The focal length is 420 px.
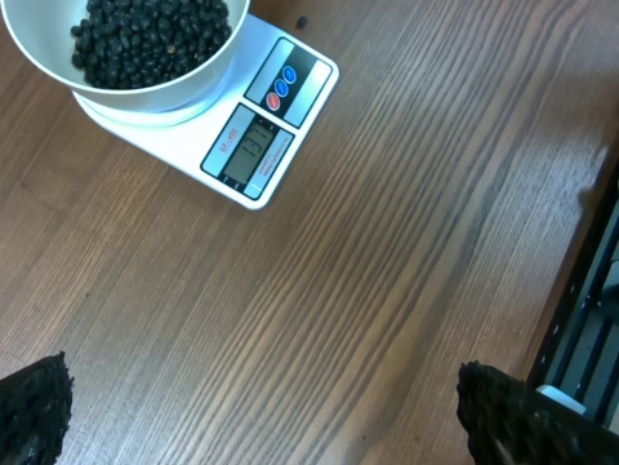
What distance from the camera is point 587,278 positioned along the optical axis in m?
0.362

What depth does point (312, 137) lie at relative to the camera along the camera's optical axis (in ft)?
1.219

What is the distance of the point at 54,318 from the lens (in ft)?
1.037

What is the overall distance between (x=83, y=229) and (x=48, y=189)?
0.152 ft

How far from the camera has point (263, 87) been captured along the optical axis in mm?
352

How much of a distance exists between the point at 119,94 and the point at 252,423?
25.6 centimetres

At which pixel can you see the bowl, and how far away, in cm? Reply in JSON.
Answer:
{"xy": [29, 52], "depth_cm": 24.8}

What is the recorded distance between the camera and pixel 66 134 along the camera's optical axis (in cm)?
34.3

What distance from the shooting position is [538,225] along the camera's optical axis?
0.384 m

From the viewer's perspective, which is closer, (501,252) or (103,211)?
(103,211)

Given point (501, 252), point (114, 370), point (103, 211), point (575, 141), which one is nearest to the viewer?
point (114, 370)

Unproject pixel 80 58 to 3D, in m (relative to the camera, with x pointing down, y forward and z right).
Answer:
(-0.136, 0.312, -0.179)

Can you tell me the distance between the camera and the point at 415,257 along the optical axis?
365 mm

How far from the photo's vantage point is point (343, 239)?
0.359m

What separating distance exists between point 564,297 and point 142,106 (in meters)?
0.372

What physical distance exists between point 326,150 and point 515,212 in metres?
0.175

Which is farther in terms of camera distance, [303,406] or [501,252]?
[501,252]

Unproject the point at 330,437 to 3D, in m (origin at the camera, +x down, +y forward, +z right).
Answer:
(0.161, 0.329, 0.016)
